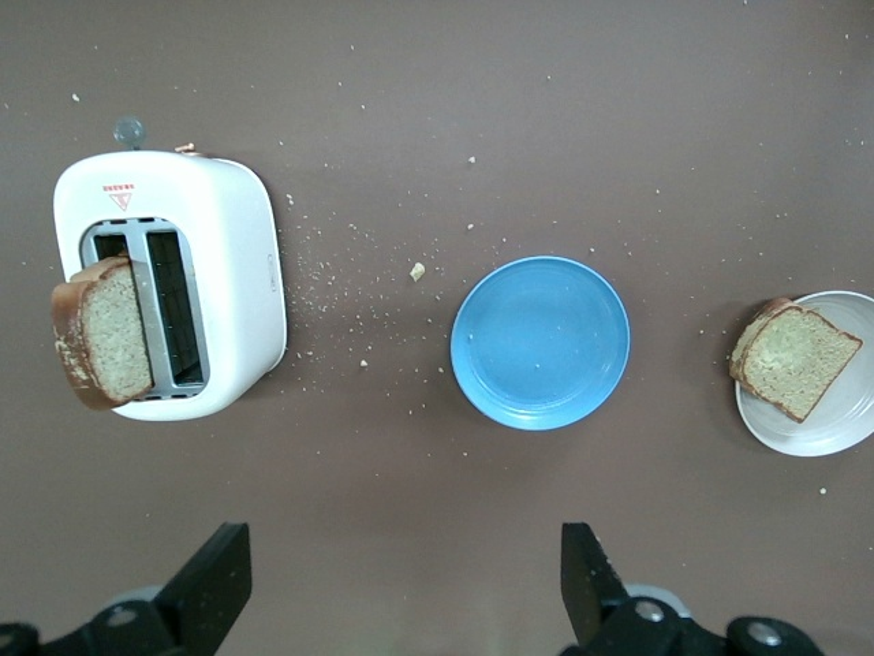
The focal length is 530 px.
Input: In the wrist camera's image, what's the vertical gap between the toaster at [189, 217] and the gripper's pointing direction (cm)? A rough figure will do. Reply in plain English.
Output: In the eye-in-hand camera, the up/down gap between the gripper's aim and the toaster at [189, 217] is 13cm up.
Input: To grab the toaster at [189, 217], do I steer left or right? Reply in plain English.
Output: Measured against the claw, the toaster at [189, 217] lies left.
Input: Along the viewing direction, how far away is the toaster at [189, 217] (cm)? A rough figure will do. Reply in plain English.
Output: The distance between the lens and the toaster at [189, 217] is 41cm.
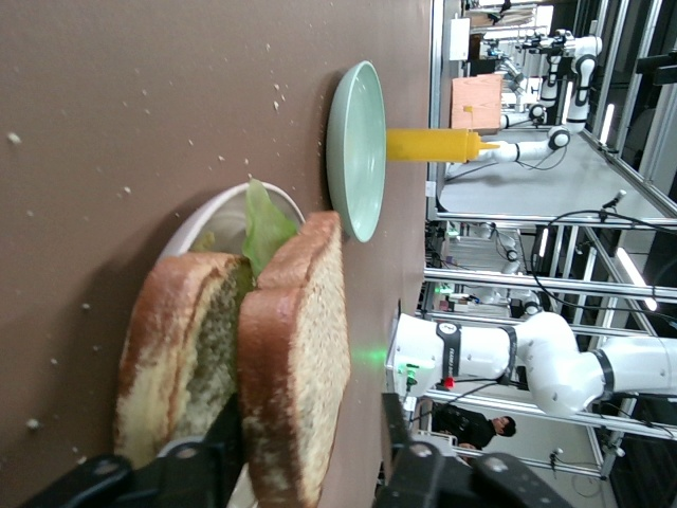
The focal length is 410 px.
Input: In the wrist camera's image, what's the vertical gap between the plate at [355, 129] and the gripper's pointing direction (cm)? A rough figure will do. Reply in plain English.
Output: In the eye-in-hand camera, the up/down gap between the gripper's aim and the plate at [355, 129] is 19cm up.
Input: To grab the plate at [355, 129], do I steer left or right? Reply in plain English.
Output: Measured against the claw, the plate at [355, 129] lies right.
Input: Along the viewing direction, how far away is the plate at [355, 129] (cm)? A rough figure will do. Reply in plain English.
Output: The distance between the lens and the plate at [355, 129] is 49cm.
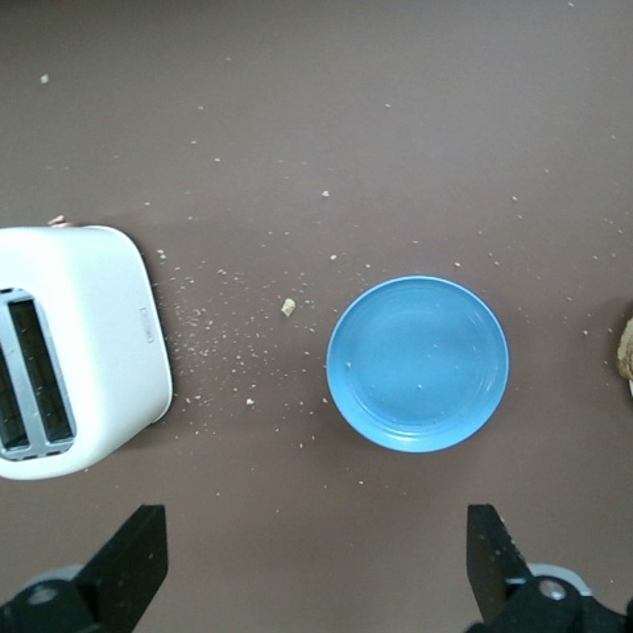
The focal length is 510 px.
Input: In the wrist camera's image, what's the vertical gap between the toaster at [44, 317] and the gripper's pointing direction (cm)? A rough figure will do. Reply in plain English.
Output: In the eye-in-hand camera, the up/down gap between the gripper's aim and the toaster at [44, 317] is 4cm up.
Input: To grab the toaster at [44, 317], do I steer left or right? Reply in plain English.
Output: Measured against the claw, the toaster at [44, 317] lies left.
Input: Along the viewing direction, how far away is the toaster at [44, 317] (cm)? A rough figure will do. Reply in plain English.
Output: The distance between the lens and the toaster at [44, 317] is 42cm.
